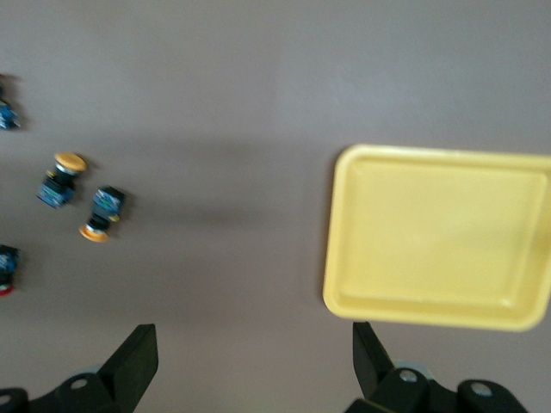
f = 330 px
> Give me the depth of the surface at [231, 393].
60.0cm
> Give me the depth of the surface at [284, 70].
45.8cm
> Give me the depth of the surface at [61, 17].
45.9cm
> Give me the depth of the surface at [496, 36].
43.2cm
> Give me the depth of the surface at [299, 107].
47.0cm
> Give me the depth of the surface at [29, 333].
59.4cm
